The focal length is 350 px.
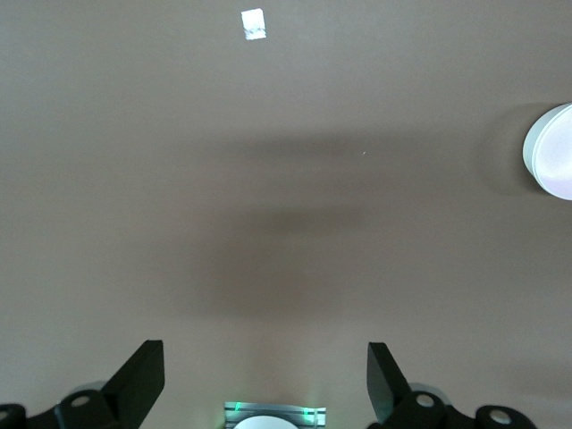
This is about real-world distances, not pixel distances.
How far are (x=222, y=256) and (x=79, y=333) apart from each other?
330mm

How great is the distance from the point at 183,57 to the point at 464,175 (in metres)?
0.395

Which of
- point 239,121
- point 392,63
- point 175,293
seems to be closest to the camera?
point 392,63

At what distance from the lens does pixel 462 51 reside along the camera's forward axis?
0.403 meters

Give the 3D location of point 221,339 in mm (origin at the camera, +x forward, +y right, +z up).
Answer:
(608, -119, -213)

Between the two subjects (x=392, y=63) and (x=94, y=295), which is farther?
(x=94, y=295)

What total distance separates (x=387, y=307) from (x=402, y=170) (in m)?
0.226

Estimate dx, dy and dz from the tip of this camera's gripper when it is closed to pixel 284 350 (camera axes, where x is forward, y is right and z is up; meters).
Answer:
(0.443, 0.003, -0.170)

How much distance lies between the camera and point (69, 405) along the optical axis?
0.333ft

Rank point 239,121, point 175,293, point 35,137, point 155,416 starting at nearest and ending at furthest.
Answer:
point 239,121
point 35,137
point 175,293
point 155,416

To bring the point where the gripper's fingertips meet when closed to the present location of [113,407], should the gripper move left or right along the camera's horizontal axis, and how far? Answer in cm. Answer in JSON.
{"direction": "left", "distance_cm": 4.7}

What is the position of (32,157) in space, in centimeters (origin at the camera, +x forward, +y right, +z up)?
(49.8, -37.2, 8.8)

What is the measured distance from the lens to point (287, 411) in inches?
25.64

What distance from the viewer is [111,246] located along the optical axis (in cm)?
54.8

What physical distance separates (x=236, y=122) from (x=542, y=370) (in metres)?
0.640

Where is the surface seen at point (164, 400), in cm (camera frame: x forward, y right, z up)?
(68.6, -24.8, -36.5)

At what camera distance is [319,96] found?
1.429 feet

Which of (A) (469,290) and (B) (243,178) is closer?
(B) (243,178)

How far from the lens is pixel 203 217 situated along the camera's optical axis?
20.32 inches

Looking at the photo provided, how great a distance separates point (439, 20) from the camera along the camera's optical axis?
39.3 centimetres

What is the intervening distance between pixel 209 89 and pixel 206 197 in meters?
0.148

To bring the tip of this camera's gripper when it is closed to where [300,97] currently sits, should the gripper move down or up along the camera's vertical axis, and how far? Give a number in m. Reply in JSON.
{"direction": "up", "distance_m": 0.215}

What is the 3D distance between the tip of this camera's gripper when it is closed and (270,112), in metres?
0.347

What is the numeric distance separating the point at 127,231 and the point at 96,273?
0.103 meters

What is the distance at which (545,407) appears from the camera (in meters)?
0.612

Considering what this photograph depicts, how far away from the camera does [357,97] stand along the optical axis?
0.433 metres
